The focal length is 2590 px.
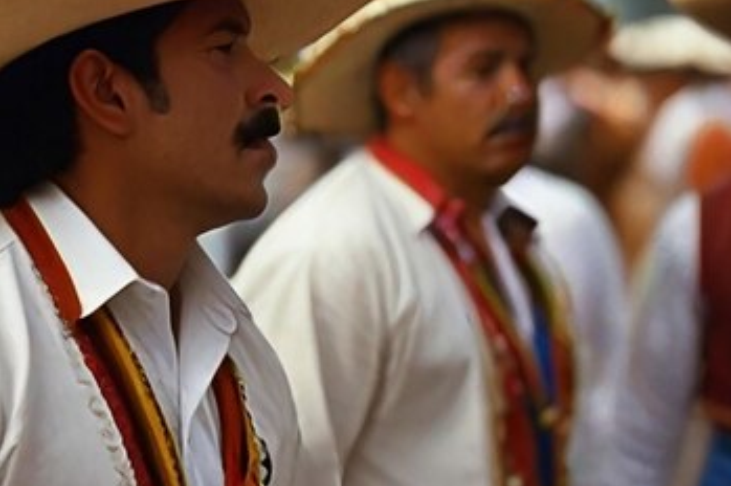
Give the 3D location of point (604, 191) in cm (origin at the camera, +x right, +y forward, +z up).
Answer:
(123, 1332, 26)

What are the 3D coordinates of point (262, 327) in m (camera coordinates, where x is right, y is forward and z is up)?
(-0.17, 4.35, -0.14)

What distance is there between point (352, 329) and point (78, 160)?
1.32 m

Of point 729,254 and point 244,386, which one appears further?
point 729,254

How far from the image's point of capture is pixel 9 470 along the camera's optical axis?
2.82 m

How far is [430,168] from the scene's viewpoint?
193 inches

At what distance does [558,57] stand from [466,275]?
980 mm

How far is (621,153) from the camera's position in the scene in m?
13.4

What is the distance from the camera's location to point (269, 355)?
3384mm

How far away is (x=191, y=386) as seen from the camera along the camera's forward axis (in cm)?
311

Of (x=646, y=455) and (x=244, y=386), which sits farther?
(x=646, y=455)

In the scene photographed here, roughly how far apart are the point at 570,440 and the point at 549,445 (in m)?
0.31

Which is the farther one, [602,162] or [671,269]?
[602,162]

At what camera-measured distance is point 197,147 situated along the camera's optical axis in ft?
10.3

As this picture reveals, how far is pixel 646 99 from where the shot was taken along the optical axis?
17277 millimetres

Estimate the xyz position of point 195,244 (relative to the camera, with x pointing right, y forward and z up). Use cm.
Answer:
(-21, 326, 0)

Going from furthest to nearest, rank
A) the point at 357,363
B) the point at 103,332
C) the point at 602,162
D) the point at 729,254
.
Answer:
1. the point at 602,162
2. the point at 729,254
3. the point at 357,363
4. the point at 103,332

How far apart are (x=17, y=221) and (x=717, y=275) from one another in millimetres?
2670

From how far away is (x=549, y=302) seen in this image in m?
4.92

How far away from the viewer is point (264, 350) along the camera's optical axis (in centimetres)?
338

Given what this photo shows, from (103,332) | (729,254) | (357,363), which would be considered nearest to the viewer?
(103,332)

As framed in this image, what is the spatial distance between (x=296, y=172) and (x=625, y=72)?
6.43 metres

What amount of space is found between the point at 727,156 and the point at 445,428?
753cm
